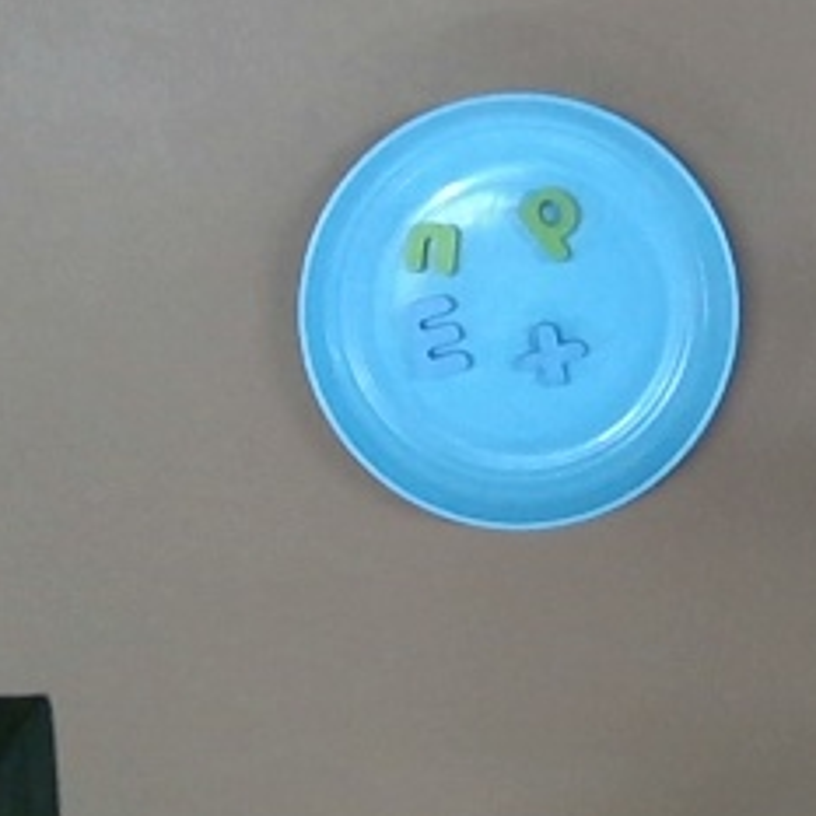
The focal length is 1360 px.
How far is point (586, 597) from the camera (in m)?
0.653
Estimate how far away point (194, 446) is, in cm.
64.7
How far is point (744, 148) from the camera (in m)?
0.637
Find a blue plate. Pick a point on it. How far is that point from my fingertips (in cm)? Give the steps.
Where the fingertips would meet: pixel (454, 780), depth ≈ 16.4 cm
Blue plate: pixel (516, 320), depth ≈ 63.8 cm
Forward = object depth - fingertip depth = 63.8 - 16.4 = 47.4 cm
Right of the fingertips ≈ -0.1 cm
Down from the fingertips ≈ -3.7 cm
Distance = √(forward² + right² + down²) = √(47.4² + (-0.1)² + (-3.7)²) = 47.5 cm
